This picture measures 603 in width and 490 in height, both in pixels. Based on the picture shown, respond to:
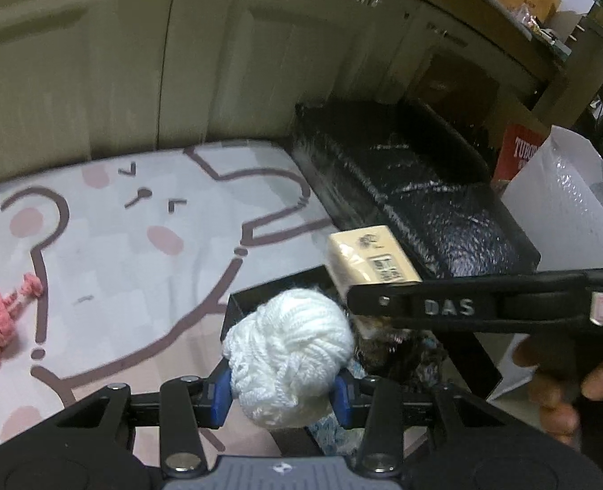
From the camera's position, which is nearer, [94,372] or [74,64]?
[94,372]

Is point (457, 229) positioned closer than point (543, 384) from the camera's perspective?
No

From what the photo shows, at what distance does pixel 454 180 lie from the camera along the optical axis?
1.399ft

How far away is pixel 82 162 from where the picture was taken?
0.358 metres

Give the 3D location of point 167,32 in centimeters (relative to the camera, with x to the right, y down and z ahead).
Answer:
(-14.0, -24.2, 29.3)

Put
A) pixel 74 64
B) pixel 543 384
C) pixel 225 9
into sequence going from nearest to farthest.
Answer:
pixel 543 384, pixel 74 64, pixel 225 9

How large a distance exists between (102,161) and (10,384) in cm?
28.8

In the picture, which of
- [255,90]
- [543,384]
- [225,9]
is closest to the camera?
[543,384]

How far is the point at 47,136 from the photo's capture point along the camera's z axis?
29.9 cm

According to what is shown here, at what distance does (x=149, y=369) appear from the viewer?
9.27 inches

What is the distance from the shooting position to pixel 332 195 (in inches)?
16.62

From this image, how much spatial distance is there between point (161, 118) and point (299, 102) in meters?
0.196

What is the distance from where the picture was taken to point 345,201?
40.7 cm

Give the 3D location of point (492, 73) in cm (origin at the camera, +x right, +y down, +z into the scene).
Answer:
(43.1, -39.9, 58.9)

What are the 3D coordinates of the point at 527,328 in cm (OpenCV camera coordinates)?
(7.8, 2.6, 9.2)

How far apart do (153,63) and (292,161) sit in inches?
9.60

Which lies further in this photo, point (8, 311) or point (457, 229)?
point (457, 229)

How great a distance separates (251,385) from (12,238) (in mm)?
335

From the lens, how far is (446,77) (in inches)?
21.61

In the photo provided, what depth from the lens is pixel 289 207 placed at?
0.417 metres

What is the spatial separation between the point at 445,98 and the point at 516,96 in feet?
1.106

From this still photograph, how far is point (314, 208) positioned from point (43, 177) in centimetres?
35.5

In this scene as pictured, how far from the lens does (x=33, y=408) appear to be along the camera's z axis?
17.6cm
